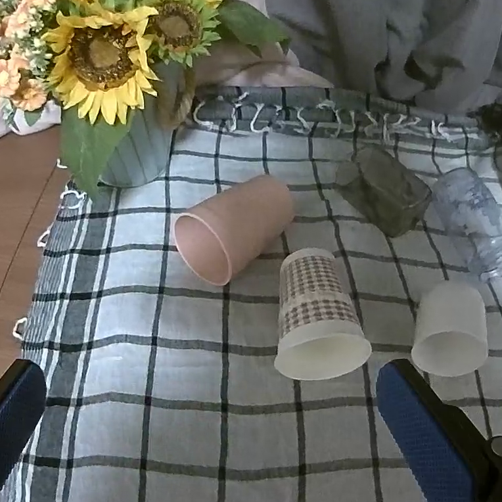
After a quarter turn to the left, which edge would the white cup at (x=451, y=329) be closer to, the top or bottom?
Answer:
Top.
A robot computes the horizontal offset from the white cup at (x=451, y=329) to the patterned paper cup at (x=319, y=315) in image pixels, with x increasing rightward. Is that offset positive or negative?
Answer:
Negative.
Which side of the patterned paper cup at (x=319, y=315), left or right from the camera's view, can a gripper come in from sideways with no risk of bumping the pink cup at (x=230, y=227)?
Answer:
Right.
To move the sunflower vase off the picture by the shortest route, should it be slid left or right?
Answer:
Left.
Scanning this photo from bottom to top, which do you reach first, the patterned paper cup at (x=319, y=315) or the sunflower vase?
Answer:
The patterned paper cup.
